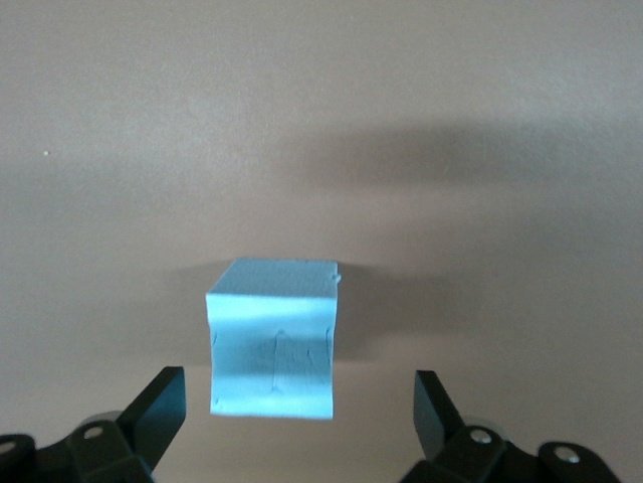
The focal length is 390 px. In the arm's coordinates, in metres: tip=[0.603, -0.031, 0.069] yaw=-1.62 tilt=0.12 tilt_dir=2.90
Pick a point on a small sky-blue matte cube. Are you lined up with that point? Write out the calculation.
Small sky-blue matte cube: at (271, 340)
Where the gripper would land: (301, 382)
Offset right in the image ~ -0.012 m
Offset up in the image ~ 0.020 m
Image right, in the arm's axes = (cos(yaw), sin(yaw)) = (cos(-1.62), sin(-1.62)) = (-0.049, -0.999)
Image up, in the arm's axes = (-sin(yaw), cos(yaw)) = (0.999, -0.049)
Move = offset right * image right + offset up * image up = -0.012 * (-0.049, -0.999) + 0.020 * (0.999, -0.049) = (0.021, 0.011) m
New position = tip + move = (0.603, -0.031) + (0.021, 0.011) = (0.624, -0.020) m
Length of the move = sqrt(0.021**2 + 0.011**2) = 0.024 m
Lined up (within 0.02 m)? 0.024 >= 0.02, so no
